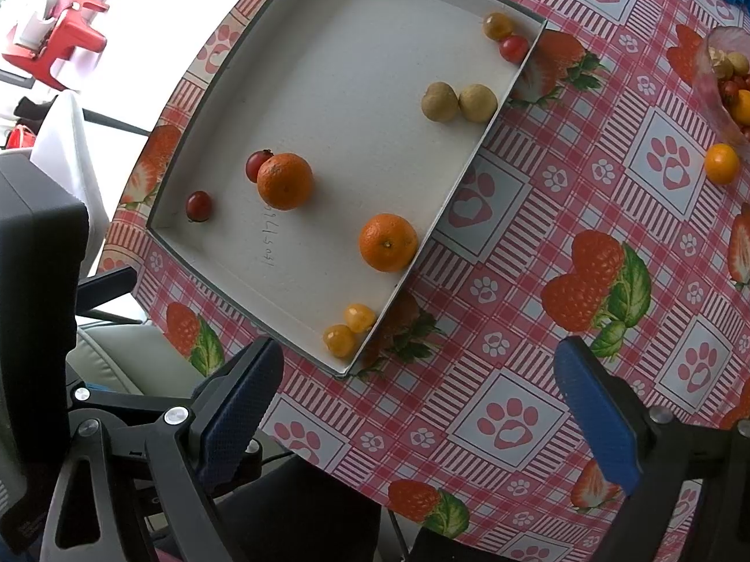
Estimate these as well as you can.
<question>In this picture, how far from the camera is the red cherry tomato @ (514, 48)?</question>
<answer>23.0 centimeters</answer>
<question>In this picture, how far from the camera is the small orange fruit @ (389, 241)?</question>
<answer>22.5 centimeters</answer>
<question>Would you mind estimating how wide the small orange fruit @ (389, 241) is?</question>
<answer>3.8 centimeters</answer>
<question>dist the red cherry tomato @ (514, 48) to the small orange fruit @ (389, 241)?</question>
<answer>17.0 centimeters</answer>
